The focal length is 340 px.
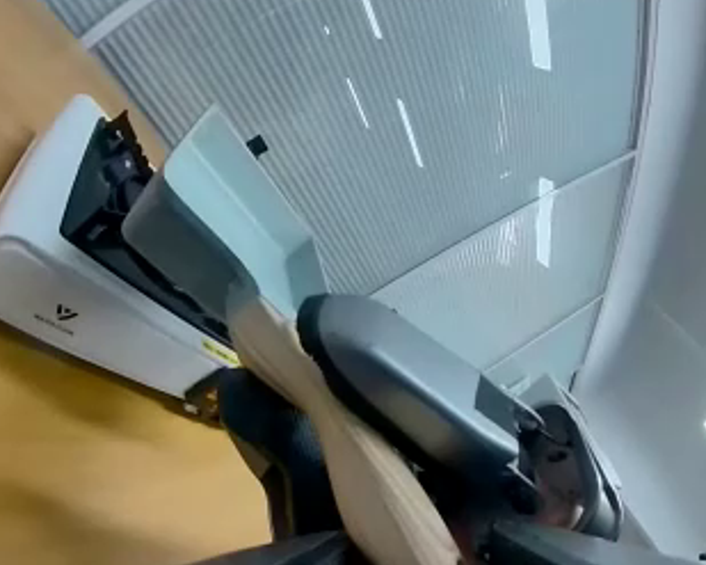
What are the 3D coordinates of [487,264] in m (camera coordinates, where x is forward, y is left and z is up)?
(1.459, -0.585, 0.097)

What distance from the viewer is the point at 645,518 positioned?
2.233 meters

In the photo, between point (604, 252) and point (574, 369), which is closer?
point (604, 252)

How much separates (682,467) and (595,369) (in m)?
1.629

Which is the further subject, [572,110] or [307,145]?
[572,110]

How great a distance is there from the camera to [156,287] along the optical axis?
0.879 ft

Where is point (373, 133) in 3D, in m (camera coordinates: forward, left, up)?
(0.994, -0.047, 0.426)

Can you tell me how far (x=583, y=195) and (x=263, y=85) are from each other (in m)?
1.369

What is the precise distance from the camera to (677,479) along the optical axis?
2307 millimetres

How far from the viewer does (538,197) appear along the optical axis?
1.321m

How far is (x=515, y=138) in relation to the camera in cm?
112.3

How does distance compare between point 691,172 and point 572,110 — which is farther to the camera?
point 691,172

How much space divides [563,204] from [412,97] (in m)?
0.888

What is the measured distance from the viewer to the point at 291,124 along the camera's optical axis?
915 millimetres

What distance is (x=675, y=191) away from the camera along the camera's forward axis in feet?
5.241

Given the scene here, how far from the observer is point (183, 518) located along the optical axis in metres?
0.225

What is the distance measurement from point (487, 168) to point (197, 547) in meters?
1.275
